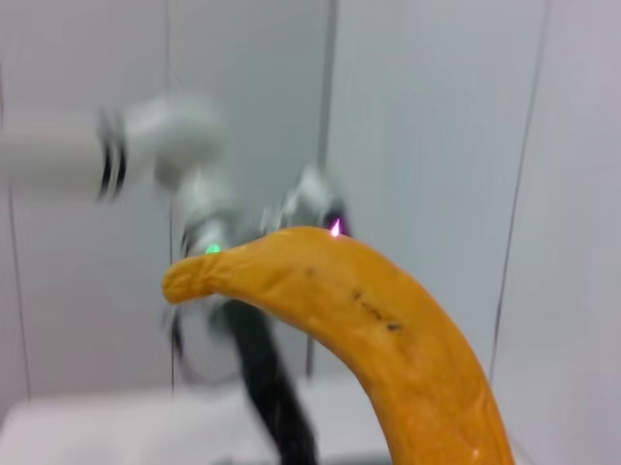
Between the surface at (366,142) and the surface at (266,73), the one lying at greater depth is the surface at (266,73).
Between the surface at (136,304) and the surface at (401,88), the one lying at greater depth is the surface at (136,304).
Between the surface at (511,418) and the surface at (68,296), the one lying at greater depth is the surface at (68,296).
